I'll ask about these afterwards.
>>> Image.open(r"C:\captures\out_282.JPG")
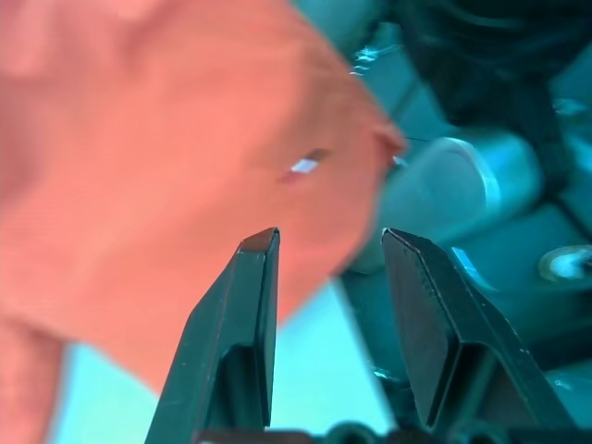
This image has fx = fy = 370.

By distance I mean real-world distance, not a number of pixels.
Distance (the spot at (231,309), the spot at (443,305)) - 4 centimeters
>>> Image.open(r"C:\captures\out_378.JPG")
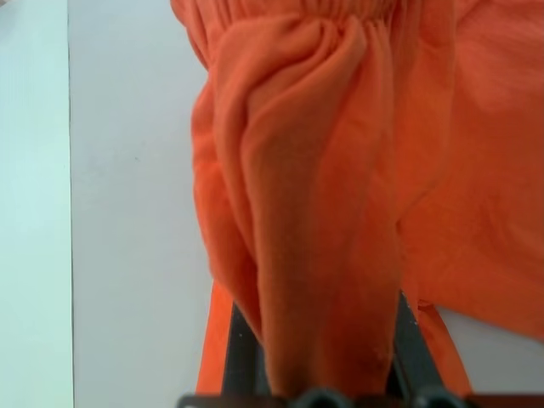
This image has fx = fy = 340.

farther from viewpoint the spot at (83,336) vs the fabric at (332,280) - The spot at (83,336)
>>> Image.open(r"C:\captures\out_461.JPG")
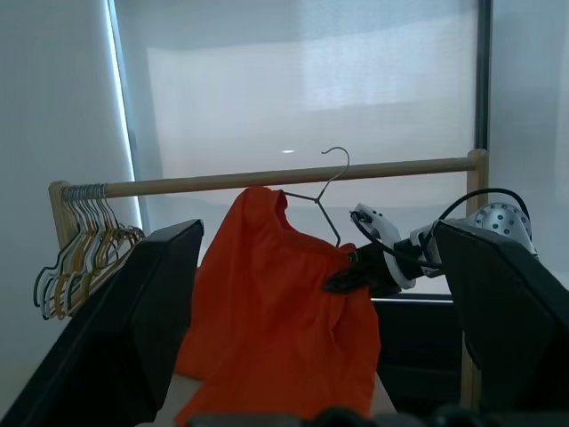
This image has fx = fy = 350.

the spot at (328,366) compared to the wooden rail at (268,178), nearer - The spot at (328,366)
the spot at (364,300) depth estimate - 46 centimeters
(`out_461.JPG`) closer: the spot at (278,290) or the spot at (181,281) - The spot at (181,281)
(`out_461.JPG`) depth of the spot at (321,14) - 105 centimeters
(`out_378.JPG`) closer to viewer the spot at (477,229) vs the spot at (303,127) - The spot at (303,127)
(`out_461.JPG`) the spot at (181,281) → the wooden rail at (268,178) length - 58 centimeters
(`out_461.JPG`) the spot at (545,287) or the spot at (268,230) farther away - The spot at (268,230)
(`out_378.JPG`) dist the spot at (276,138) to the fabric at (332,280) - 3 centimeters
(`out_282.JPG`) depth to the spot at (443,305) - 7 centimeters
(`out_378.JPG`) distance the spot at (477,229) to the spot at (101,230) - 24 centimeters
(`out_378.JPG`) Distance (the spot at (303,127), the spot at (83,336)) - 23 centimeters
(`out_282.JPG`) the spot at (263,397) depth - 7 centimeters
